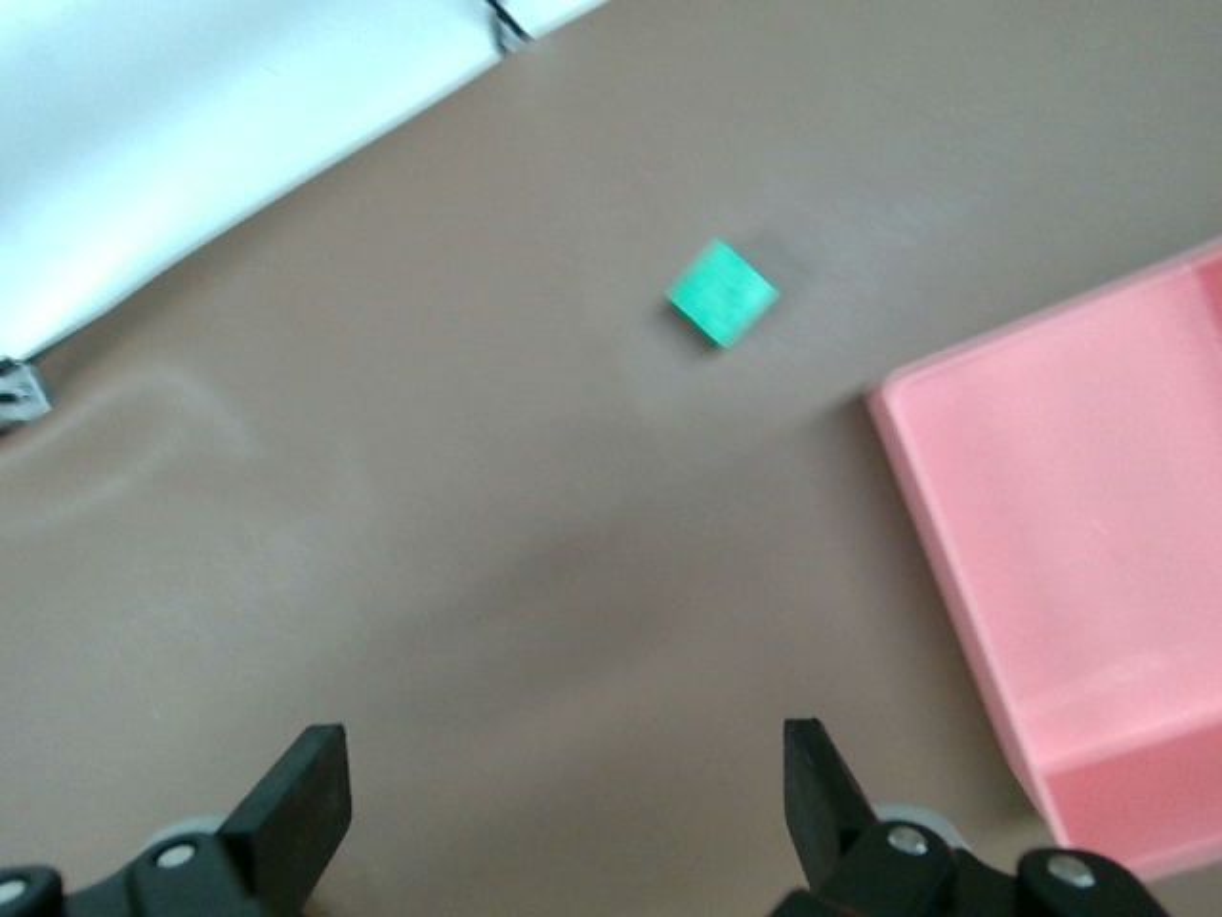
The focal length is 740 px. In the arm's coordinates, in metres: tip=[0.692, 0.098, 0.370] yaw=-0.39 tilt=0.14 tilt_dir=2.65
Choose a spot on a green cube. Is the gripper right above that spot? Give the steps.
Green cube: at (720, 293)
Spot straight below the gripper: (666, 492)
Error right in the picture ~ 0.037 m
Error up in the picture ~ 0.133 m
Picture right, in the arm's axes = (cos(yaw), sin(yaw)) = (cos(-0.39), sin(-0.39)) = (0.925, -0.380)
Picture up, in the arm's axes = (-sin(yaw), cos(yaw)) = (0.380, 0.925)
Move = error right * picture right + error up * picture up = 0.037 * (0.925, -0.380) + 0.133 * (0.380, 0.925) = (0.085, 0.109) m
Goal = tip + move = (0.692, 0.098) + (0.085, 0.109) = (0.777, 0.207) m
Distance to move = sqrt(0.085**2 + 0.109**2) = 0.138 m
Lined up (within 0.02 m)? 0.138 >= 0.02, so no
